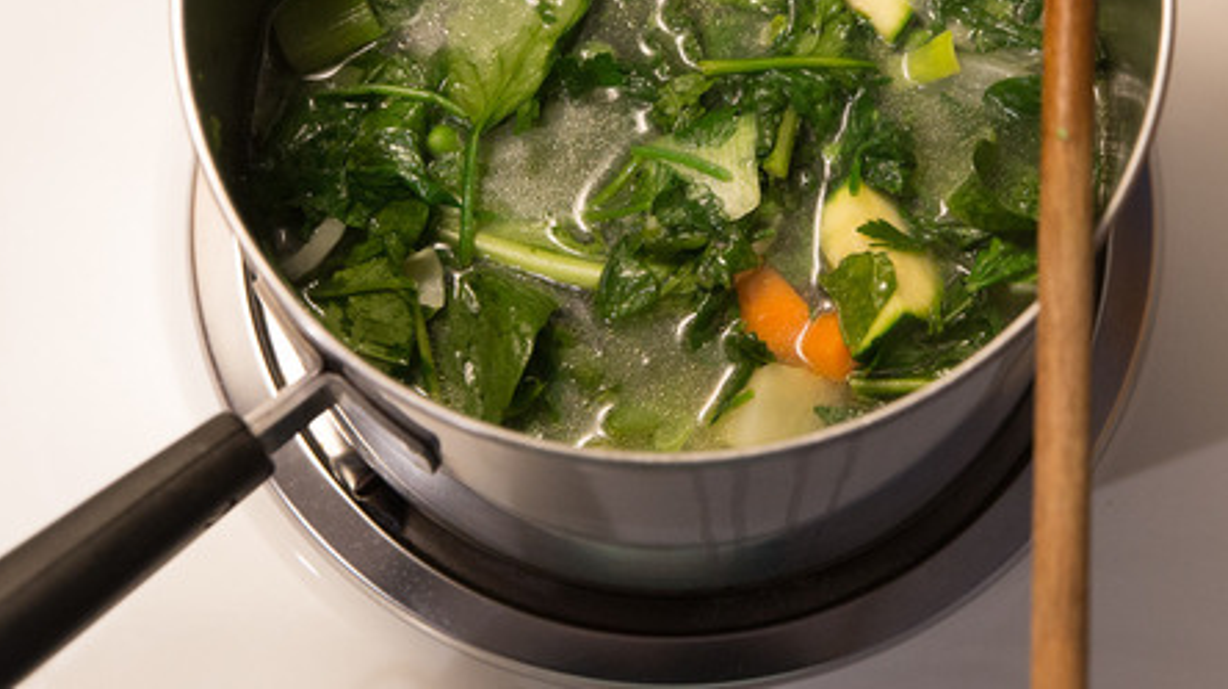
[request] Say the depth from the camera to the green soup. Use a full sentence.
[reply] The camera sees the green soup at a depth of 0.513 m.
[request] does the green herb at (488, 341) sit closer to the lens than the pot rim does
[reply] nope
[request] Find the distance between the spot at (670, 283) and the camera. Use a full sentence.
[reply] The range from the camera to the spot at (670, 283) is 0.483 m.
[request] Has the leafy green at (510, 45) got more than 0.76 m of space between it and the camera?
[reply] nope
